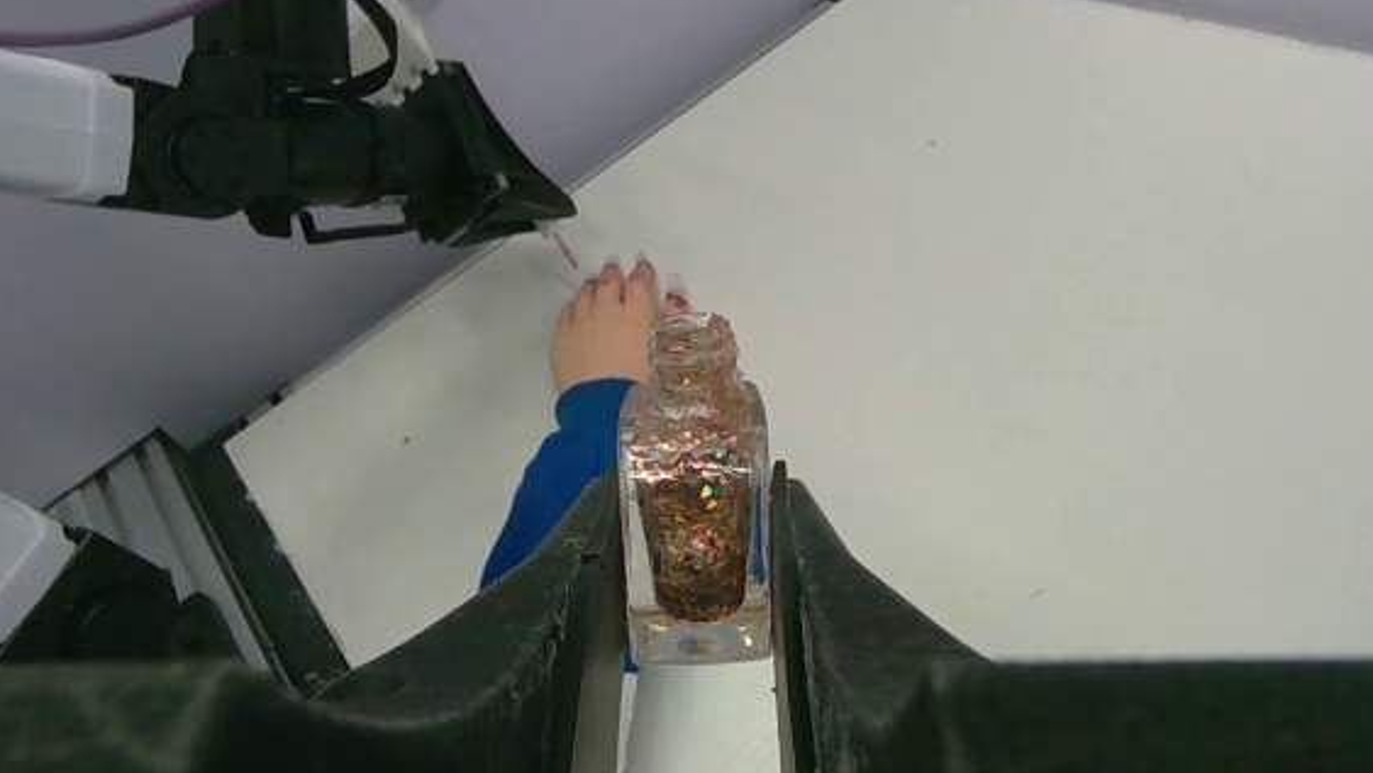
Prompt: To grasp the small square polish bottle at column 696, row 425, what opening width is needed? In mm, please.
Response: 19 millimetres

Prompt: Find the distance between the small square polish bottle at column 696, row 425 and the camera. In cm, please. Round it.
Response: 12 centimetres

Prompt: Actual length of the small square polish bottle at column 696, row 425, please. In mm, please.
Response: 48 millimetres

